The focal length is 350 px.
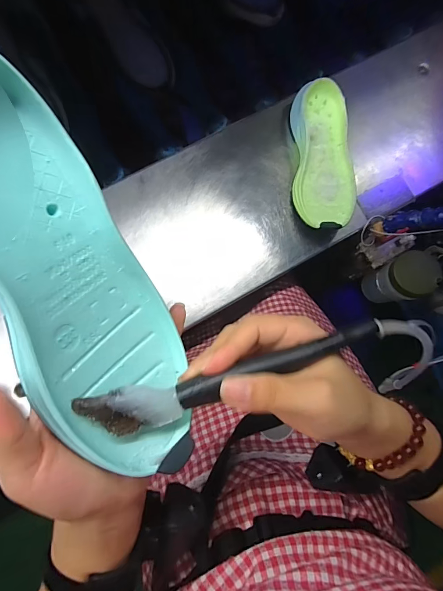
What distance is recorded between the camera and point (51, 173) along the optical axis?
0.173 metres

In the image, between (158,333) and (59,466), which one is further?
(158,333)

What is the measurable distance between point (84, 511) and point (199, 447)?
22.8 centimetres

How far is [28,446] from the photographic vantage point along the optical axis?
6.30 inches

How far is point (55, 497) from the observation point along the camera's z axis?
0.167 metres

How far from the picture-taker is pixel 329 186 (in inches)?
20.12

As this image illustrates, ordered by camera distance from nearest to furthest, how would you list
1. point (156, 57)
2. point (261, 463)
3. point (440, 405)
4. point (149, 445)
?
1. point (149, 445)
2. point (261, 463)
3. point (156, 57)
4. point (440, 405)

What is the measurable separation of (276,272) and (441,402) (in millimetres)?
943

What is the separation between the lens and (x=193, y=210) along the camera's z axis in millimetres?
511

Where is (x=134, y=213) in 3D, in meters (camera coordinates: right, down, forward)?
(-0.125, -0.118, 0.499)

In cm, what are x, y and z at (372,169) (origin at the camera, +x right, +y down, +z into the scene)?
(23.6, -19.7, 54.2)

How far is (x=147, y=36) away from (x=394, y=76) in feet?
1.337

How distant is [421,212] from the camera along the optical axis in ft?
1.476

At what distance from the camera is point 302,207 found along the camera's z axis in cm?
49.4

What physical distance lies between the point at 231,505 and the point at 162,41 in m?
0.656

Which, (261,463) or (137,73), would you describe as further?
(137,73)

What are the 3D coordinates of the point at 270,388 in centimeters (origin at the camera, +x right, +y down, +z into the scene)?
(2.6, 4.9, 18.3)

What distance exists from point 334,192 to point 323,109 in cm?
12.9

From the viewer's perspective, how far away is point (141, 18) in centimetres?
54.8

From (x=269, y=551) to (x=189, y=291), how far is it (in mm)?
318

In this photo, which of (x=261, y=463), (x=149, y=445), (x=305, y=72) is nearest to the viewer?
(x=149, y=445)

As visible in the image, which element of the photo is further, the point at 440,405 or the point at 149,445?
the point at 440,405

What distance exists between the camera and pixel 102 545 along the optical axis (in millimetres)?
205
